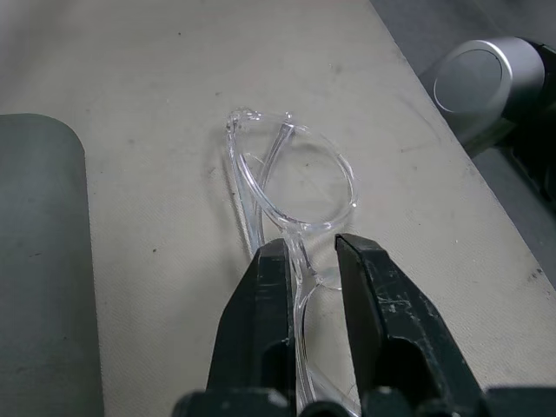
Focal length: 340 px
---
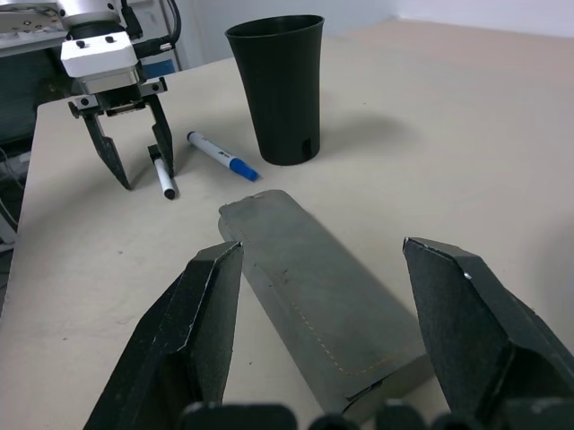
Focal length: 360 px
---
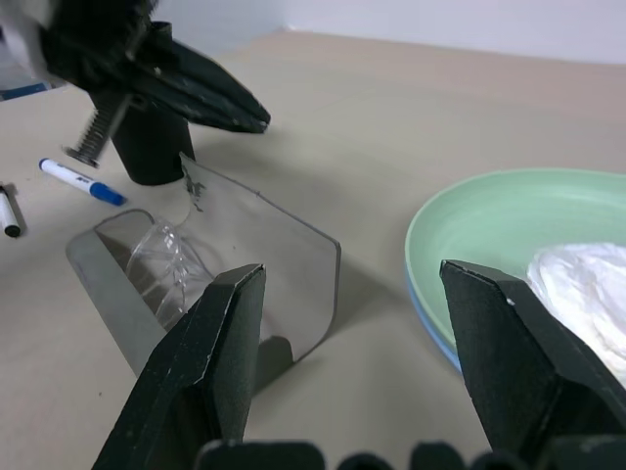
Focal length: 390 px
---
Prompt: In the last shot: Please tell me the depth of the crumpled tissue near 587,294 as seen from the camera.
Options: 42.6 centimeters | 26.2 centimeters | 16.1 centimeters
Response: 16.1 centimeters

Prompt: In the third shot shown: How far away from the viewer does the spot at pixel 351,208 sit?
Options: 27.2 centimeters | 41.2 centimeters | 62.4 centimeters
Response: 27.2 centimeters

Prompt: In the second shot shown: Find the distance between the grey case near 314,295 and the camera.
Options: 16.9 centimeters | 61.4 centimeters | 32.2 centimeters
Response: 16.9 centimeters

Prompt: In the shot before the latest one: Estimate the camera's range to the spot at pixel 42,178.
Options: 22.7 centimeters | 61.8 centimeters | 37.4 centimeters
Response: 37.4 centimeters

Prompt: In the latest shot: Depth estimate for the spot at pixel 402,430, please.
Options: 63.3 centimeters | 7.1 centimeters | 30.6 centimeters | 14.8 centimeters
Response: 14.8 centimeters

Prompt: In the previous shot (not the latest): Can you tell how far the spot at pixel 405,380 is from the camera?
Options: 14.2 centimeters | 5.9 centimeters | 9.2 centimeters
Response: 14.2 centimeters

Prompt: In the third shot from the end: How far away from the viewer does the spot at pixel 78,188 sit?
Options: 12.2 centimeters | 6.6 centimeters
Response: 12.2 centimeters

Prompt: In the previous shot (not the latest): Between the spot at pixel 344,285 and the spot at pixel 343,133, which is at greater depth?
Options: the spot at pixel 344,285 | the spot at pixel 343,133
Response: the spot at pixel 343,133

